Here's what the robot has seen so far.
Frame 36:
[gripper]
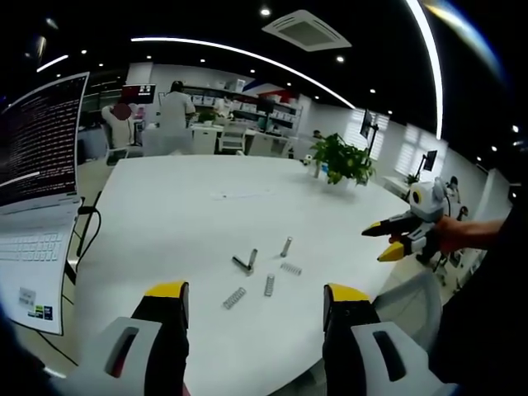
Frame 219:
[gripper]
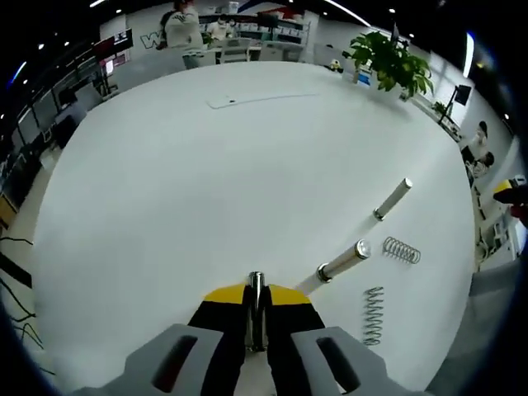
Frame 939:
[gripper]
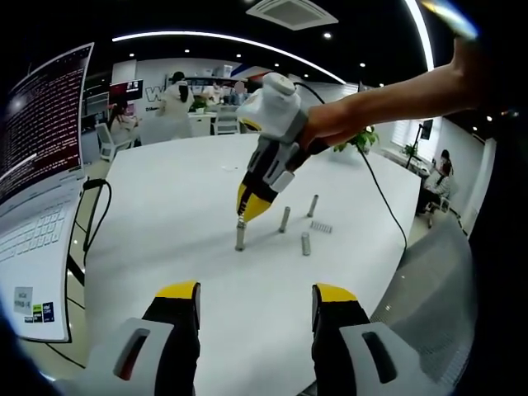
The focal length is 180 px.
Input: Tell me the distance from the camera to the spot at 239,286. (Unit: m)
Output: 0.24 m
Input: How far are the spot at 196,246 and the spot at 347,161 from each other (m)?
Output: 1.01 m
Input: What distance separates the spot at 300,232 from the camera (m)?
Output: 0.36 m
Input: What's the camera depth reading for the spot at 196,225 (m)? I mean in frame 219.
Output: 0.15 m
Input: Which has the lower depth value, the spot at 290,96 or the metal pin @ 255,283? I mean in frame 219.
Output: the metal pin @ 255,283
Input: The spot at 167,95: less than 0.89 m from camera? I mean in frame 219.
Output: yes
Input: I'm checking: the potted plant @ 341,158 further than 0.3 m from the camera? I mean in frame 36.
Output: yes
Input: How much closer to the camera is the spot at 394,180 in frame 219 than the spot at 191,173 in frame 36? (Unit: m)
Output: 0.59 m
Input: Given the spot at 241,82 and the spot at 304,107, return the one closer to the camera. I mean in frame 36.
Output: the spot at 241,82
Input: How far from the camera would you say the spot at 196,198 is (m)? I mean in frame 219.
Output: 0.17 m
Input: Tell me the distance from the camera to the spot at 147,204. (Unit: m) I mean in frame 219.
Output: 0.16 m
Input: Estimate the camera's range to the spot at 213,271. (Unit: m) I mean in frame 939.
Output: 0.26 m
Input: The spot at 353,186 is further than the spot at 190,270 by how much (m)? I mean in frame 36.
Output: 0.94 m
